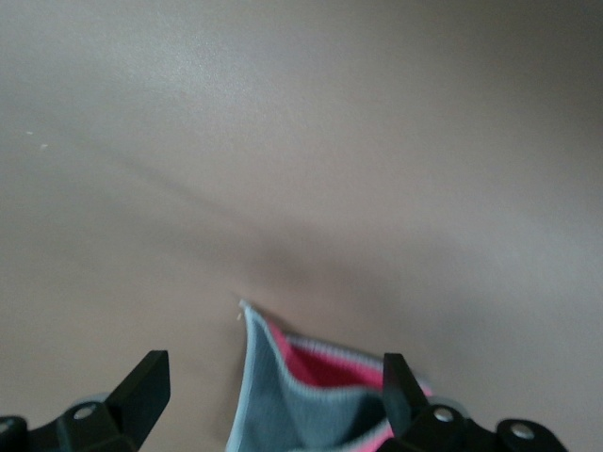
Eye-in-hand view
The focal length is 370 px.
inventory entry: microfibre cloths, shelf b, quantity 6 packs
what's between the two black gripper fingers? a blue and pink cloth is between the two gripper fingers.
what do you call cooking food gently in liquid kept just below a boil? simmering
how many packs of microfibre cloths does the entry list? the entry lists 6 packs.
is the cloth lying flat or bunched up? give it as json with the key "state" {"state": "bunched up"}
From where this photo was taken, how far away is the towel at (311, 400)? Measure in cm. Answer in a sentence. It's roughly 23.2 centimeters from the lens.
How far is the towel at (311, 400) located from the spot at pixel (581, 352)? Measure in cm. Answer in a sentence. They're about 18.5 centimeters apart.
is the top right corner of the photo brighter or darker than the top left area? the top right corner is darker than the top left area.
Give me the range from the camera to the spot at pixel (173, 155). Measure in cm. Answer in a sentence. It's about 23.2 centimeters away.
